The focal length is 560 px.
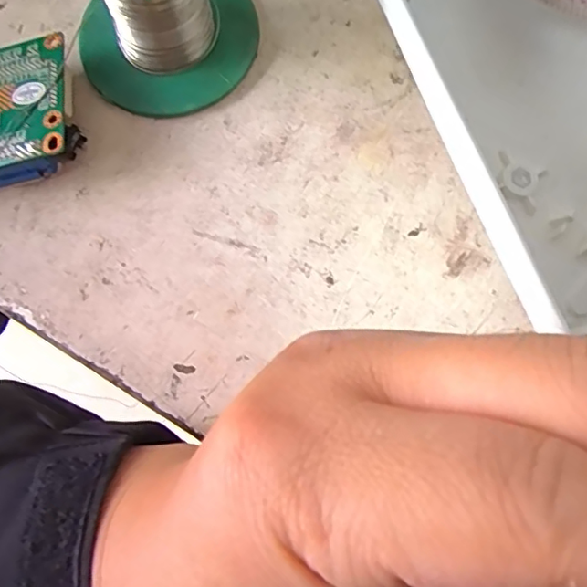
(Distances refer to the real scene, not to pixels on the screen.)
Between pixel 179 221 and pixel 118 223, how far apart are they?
2.2 centimetres

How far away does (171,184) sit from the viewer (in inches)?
7.95

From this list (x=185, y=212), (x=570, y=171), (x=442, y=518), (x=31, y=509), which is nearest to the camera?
(x=442, y=518)

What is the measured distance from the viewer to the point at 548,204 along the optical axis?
6.85 inches

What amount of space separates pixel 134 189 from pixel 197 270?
0.126ft

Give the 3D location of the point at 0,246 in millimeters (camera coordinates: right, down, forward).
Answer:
(-105, -17, 196)

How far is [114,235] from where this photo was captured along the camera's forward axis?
0.647ft

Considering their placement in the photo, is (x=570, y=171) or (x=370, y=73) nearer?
(x=570, y=171)

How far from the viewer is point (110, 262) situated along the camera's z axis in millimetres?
195

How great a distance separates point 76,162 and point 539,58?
165 mm

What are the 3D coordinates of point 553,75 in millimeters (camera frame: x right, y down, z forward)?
(85, -72, 185)

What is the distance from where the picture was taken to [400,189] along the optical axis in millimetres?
205

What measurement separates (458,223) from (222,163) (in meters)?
0.088

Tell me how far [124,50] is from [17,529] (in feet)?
0.536

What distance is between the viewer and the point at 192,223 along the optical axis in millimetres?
200

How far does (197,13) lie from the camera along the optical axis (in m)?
0.190

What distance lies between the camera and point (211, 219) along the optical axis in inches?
7.87

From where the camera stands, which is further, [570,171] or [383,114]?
[383,114]

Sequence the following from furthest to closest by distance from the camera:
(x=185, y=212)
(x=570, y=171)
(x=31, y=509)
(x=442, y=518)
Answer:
(x=185, y=212) > (x=570, y=171) > (x=31, y=509) > (x=442, y=518)

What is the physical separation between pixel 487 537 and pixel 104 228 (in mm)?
163

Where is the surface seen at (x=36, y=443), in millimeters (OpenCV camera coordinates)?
(-76, 44, 165)

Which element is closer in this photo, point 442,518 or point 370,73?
point 442,518

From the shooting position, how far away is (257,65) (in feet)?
0.691
